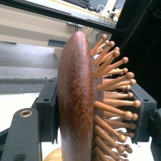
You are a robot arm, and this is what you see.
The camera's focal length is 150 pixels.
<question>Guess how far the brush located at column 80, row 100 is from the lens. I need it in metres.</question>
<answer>0.07</answer>
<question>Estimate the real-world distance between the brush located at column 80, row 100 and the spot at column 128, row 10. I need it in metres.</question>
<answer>1.31</answer>
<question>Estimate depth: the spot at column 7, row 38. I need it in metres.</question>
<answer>1.16</answer>
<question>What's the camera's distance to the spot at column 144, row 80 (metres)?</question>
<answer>1.36</answer>
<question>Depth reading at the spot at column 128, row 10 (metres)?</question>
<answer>1.18</answer>
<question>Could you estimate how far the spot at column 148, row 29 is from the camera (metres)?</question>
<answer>1.25</answer>
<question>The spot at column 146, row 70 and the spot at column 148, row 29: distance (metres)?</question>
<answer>0.35</answer>
